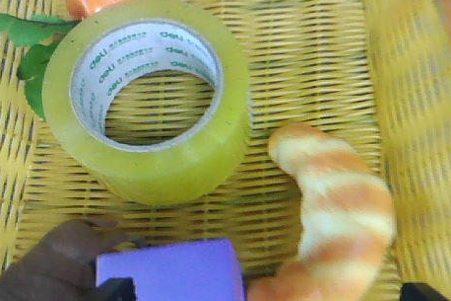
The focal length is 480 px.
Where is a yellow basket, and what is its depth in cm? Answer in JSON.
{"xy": [366, 54], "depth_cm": 32.2}
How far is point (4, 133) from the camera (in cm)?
28.1
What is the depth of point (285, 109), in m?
0.308
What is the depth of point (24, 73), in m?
0.284
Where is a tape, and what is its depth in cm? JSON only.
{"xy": [135, 38], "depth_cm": 28.1}
